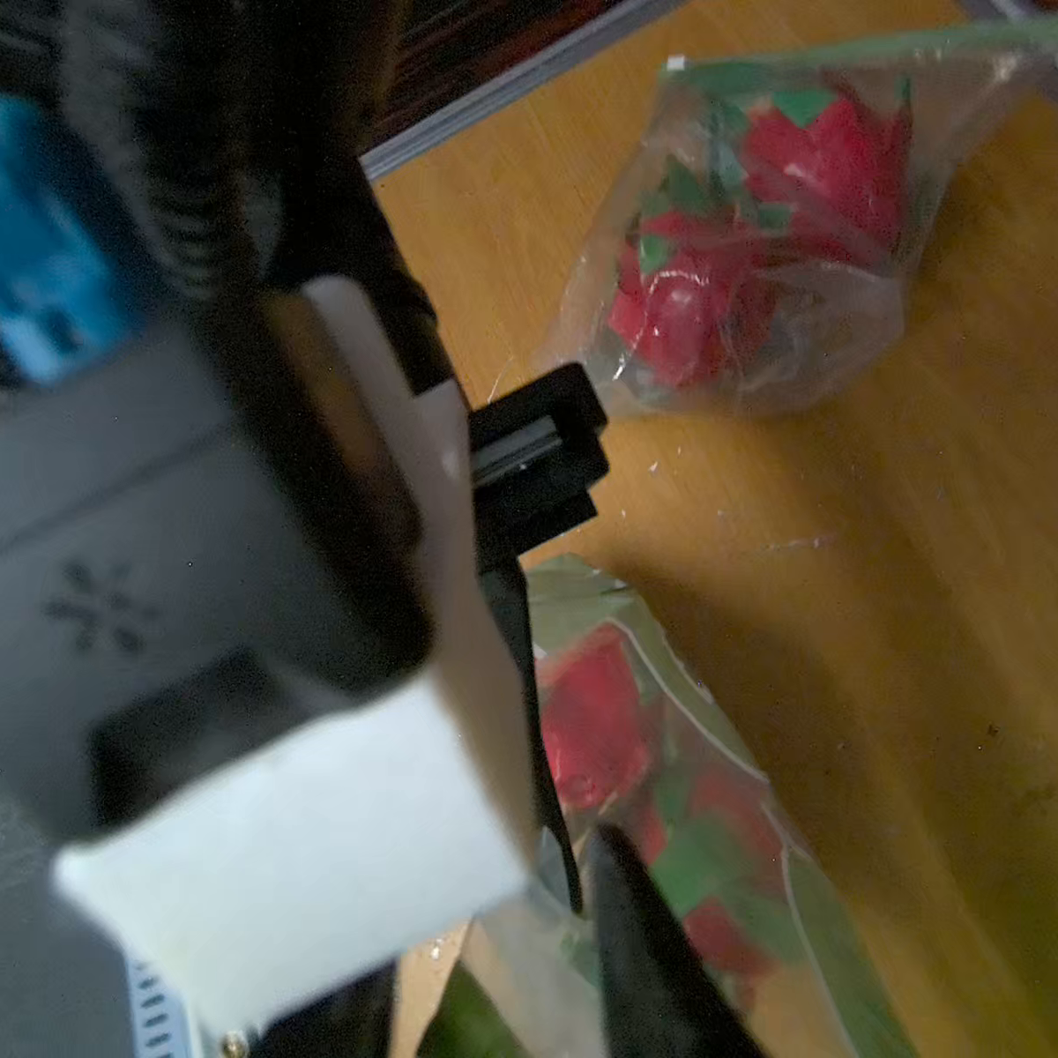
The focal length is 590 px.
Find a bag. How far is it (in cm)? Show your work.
Location: (767, 214)
Opposite edges: (657, 102), (920, 254)
Span in pixels = √((920 - 657)² + (254 - 102)²) = 304 px
Actual span ≈ 18.7 cm
Depth = focal length × actual span / span in pixels = 590 × 18.7 / 304 = 36.3 cm
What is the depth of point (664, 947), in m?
0.074
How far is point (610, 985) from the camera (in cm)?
8.0
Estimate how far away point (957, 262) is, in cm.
40.4
